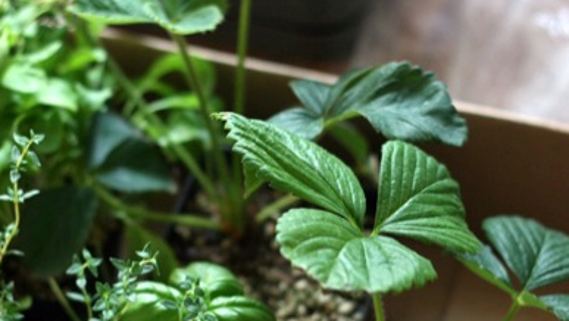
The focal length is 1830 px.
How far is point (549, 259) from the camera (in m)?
0.695
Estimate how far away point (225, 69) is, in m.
0.829
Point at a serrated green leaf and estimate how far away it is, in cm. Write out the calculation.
Pixel: (380, 105)
Edges: (275, 117), (456, 111)
Apparent size = sqrt((456 - 275)^2 + (117 - 111)^2) = 181 px
True size ≈ 6.7 cm
Distance from the camera = focal length * true size / apparent size = 1830 * 6.7 / 181 = 67.7 cm
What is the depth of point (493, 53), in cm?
91.7
